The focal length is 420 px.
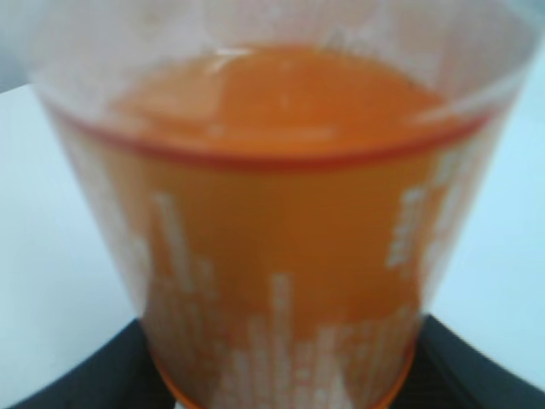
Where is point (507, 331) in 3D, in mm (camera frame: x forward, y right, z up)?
(194, 108, -64)

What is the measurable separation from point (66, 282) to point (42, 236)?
41 millimetres

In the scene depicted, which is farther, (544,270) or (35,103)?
(35,103)

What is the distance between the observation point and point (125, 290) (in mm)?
213

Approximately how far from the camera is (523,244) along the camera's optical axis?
0.229m

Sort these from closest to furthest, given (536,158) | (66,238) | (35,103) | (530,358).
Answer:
(530,358), (66,238), (536,158), (35,103)

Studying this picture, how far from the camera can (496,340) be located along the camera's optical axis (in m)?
0.190

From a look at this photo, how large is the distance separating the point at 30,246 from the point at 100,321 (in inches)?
2.81

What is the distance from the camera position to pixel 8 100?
359mm

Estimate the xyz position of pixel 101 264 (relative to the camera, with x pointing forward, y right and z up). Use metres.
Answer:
(0.225, -0.091, -0.039)

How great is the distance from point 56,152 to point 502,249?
29.2 centimetres

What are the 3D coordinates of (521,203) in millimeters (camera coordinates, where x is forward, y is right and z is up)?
(253, 149, -8)

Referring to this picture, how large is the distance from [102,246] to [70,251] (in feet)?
0.055

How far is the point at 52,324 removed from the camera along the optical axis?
0.651 ft

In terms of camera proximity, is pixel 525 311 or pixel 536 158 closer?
pixel 525 311

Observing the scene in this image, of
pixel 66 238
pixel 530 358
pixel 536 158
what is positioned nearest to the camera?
pixel 530 358

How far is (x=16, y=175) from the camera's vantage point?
28.2 centimetres

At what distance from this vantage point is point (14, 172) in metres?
0.284

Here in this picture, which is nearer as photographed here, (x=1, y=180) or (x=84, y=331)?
(x=84, y=331)

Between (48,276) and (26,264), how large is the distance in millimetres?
17

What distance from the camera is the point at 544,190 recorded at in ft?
0.860

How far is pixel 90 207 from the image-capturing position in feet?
0.839
